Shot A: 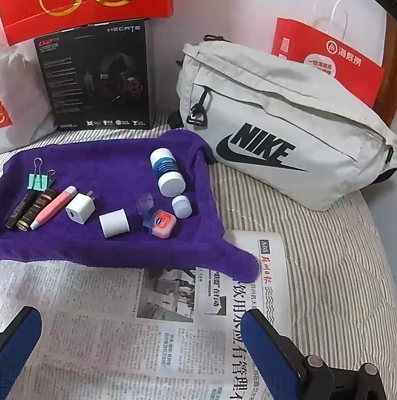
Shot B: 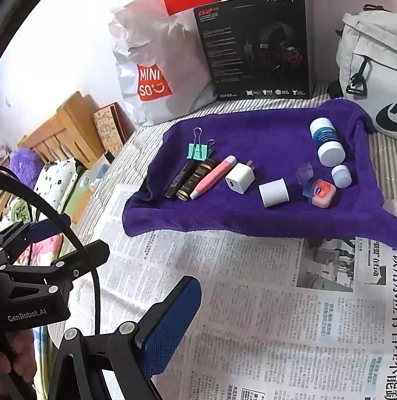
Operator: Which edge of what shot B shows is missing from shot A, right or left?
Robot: left
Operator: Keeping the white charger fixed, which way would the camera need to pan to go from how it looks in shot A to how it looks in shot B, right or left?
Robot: left
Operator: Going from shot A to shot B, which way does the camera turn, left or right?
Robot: left
